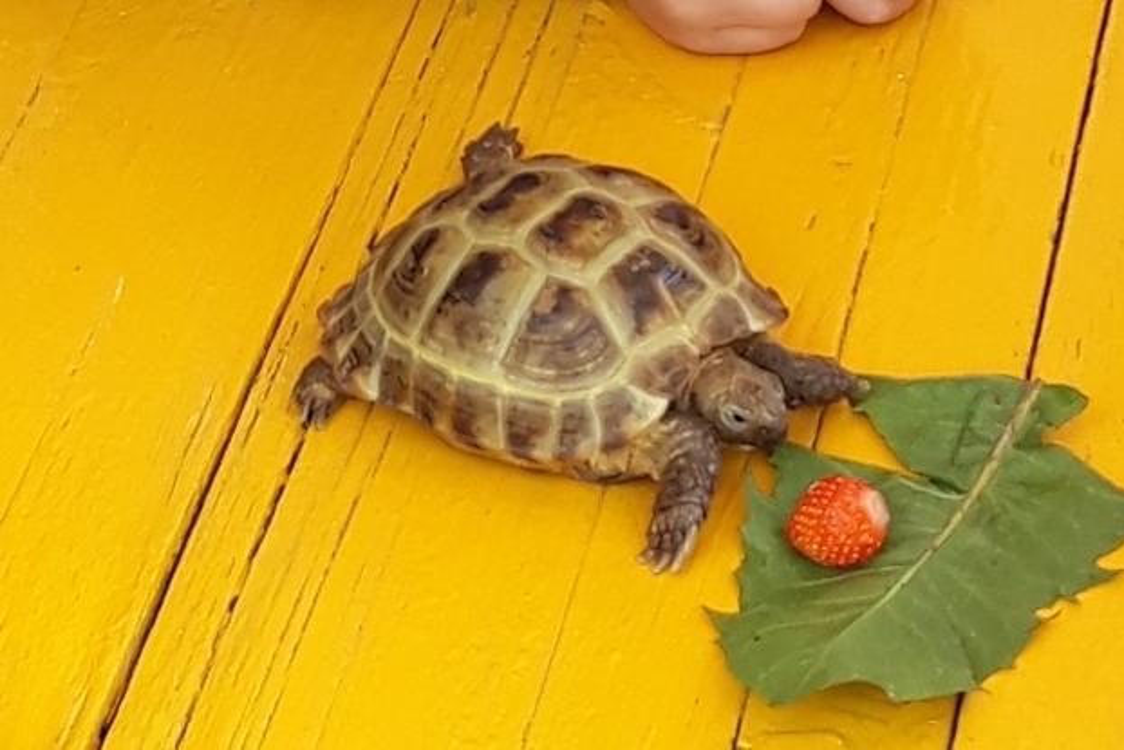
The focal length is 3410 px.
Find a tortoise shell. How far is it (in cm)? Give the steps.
Position in the image: (544, 311)
Edge pixels: (324, 344), (768, 290)
Apparent span = sqrt((768 - 324)^2 + (344 - 290)^2) = 447 px
Physical span: about 11.6 cm
Distance from the camera = focal length * physical span / apparent span = 3410 * 11.6 / 447 = 88.5 cm
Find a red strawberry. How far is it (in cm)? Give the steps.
Position in the image: (839, 521)
Edge pixels: (786, 534), (888, 510)
Apparent span = sqrt((888 - 786)^2 + (534 - 510)^2) = 105 px
Physical span: about 2.6 cm
Distance from the camera = focal length * physical span / apparent span = 3410 * 2.6 / 105 = 84.4 cm
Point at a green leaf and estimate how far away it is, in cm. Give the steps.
Position in the image: (936, 544)
Edge pixels: (730, 664), (1077, 461)
Apparent span = sqrt((1077 - 730)^2 + (664 - 461)^2) = 402 px
Physical span: about 10.2 cm
Distance from the camera = focal length * physical span / apparent span = 3410 * 10.2 / 402 = 86.5 cm
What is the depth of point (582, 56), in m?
0.997
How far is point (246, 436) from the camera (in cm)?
91.1
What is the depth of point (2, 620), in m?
0.874
